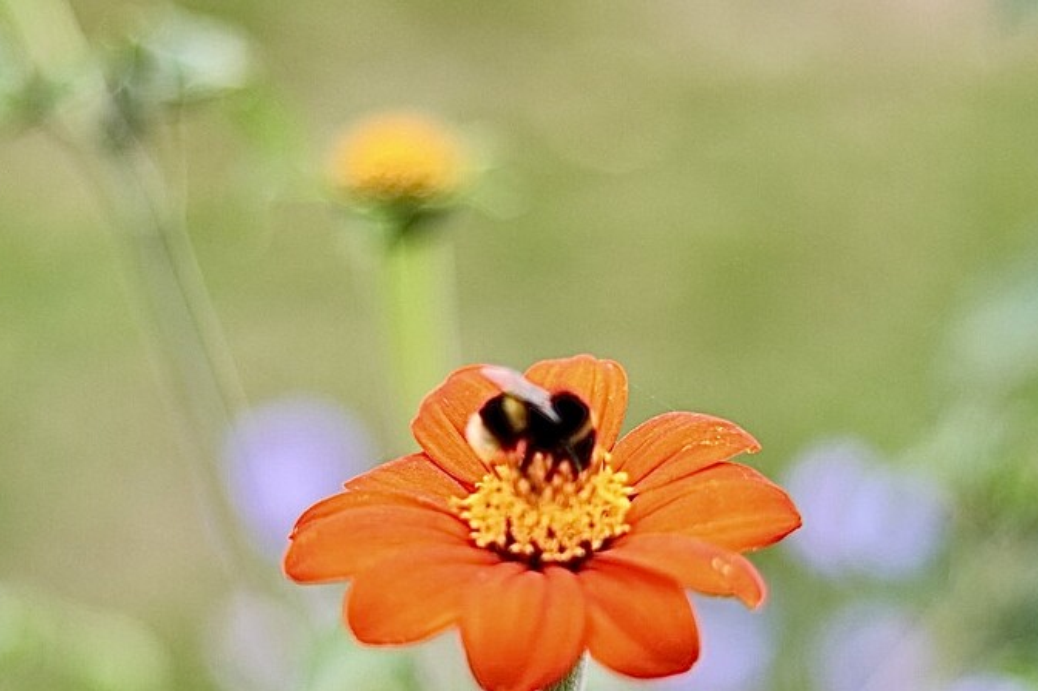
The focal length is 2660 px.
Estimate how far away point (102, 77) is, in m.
0.412
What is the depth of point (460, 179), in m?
0.449
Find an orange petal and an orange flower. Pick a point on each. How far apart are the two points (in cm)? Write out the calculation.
Orange petal: pixel (367, 539), depth ≈ 32.4 cm
Orange flower: pixel (546, 535), depth ≈ 33.3 cm
Difference in the image plane ≈ 2.1 cm
Depth difference = 33.3 - 32.4 = 0.9 cm
Total distance = √(difference in the image plane² + depth difference²) = √(2.1² + 0.9²) = 2.3 cm
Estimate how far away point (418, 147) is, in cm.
44.5
